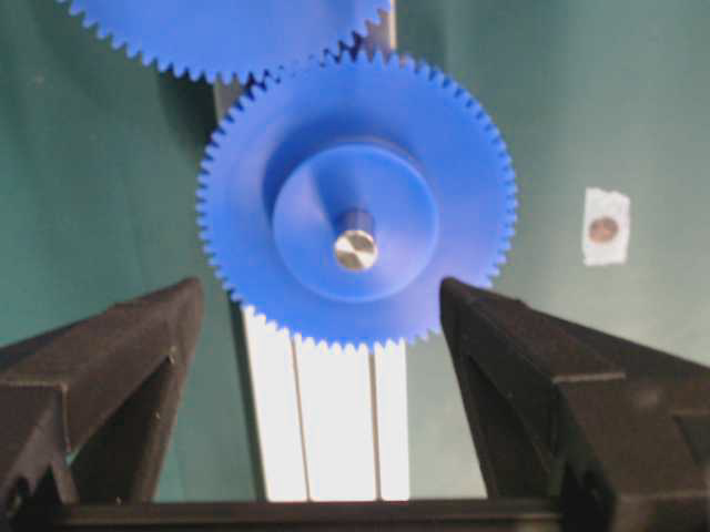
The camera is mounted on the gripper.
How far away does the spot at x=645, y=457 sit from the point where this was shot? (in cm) 8.8
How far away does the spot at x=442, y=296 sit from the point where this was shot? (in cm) 16.5
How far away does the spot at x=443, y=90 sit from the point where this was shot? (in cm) 20.9
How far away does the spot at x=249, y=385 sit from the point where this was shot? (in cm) 31.7
